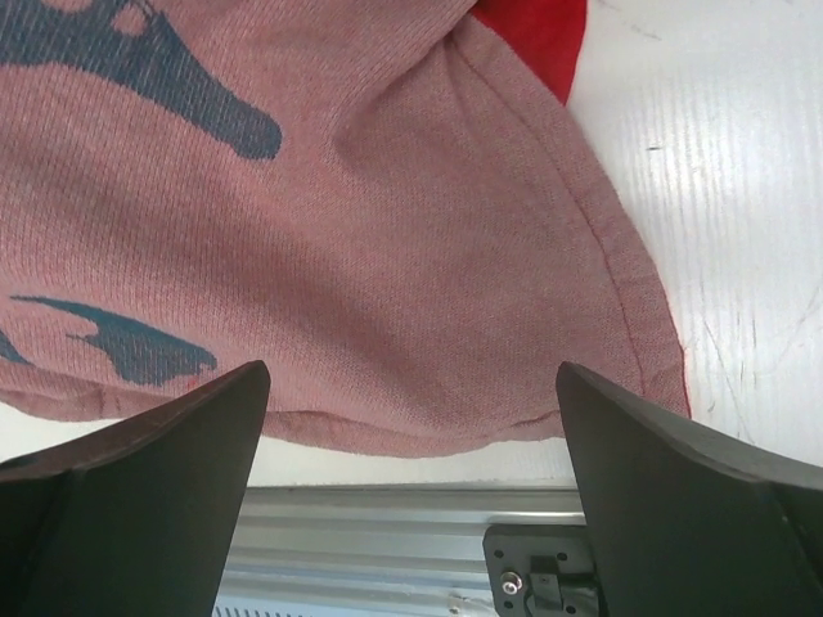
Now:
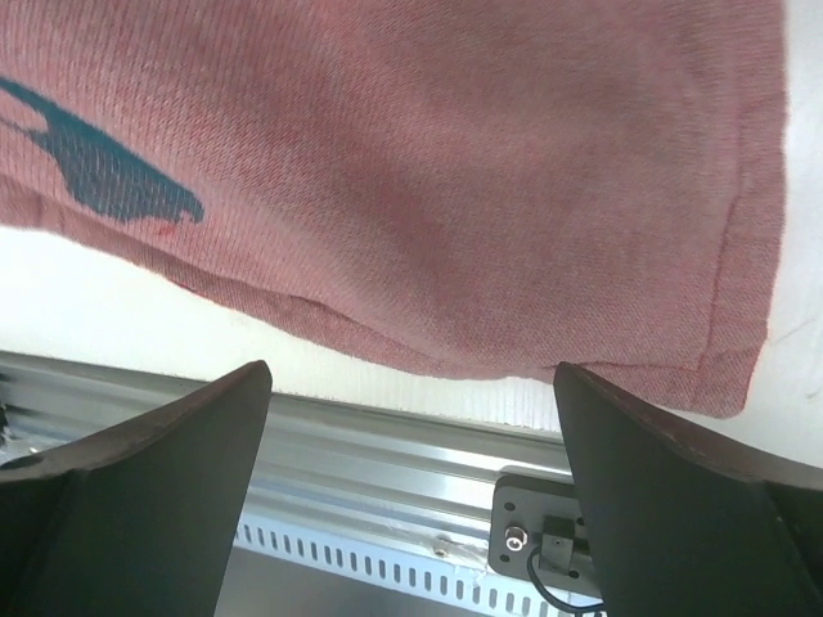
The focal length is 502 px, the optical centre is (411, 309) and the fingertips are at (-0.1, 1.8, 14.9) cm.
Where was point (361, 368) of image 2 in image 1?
[366, 461]
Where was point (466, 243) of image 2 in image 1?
[416, 344]
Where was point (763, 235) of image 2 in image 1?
[641, 276]
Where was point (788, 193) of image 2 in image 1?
[645, 241]
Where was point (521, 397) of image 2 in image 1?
[503, 458]
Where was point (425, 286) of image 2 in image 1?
[391, 383]
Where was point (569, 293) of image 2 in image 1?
[507, 359]
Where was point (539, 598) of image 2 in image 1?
out of view
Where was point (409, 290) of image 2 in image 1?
[379, 390]
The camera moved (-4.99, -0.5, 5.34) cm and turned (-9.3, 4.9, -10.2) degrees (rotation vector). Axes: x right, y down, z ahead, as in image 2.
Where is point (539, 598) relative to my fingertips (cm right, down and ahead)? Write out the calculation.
Match in image 1: out of view, so can't triangulate
Depth by eye ≈ 31.4 cm
Right of the camera ≈ 8.1 cm
Down from the camera ≈ 18.4 cm
Offset = (right, down, depth) - fingertips = (8.1, 18.4, 31.4) - (-0.1, 1.8, 14.9) = (8.2, 16.6, 16.5) cm
Between the fingers? no
